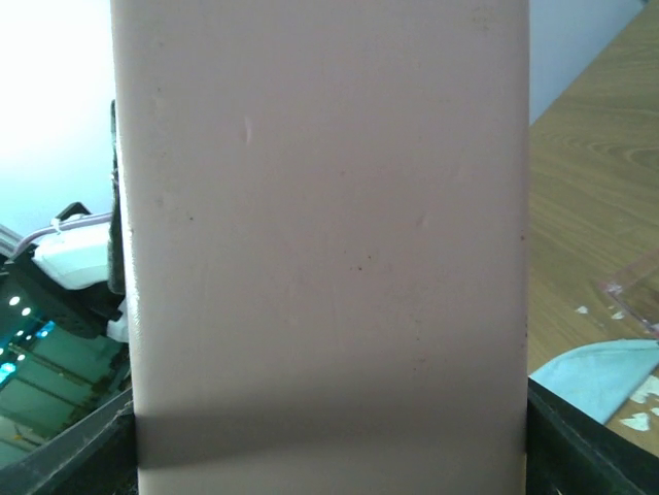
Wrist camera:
- closer one (the surface at (62, 224), the surface at (293, 294)): The surface at (293, 294)
- Euclidean distance the surface at (293, 294) to the surface at (62, 224): 0.413 m
- distance camera to the surface at (146, 56): 0.066 m
- the surface at (371, 79) depth (from camera): 0.067 m
- the surface at (616, 34)/the surface at (228, 407) closer to camera: The surface at (228, 407)
- the surface at (226, 327) camera depth: 0.070 m
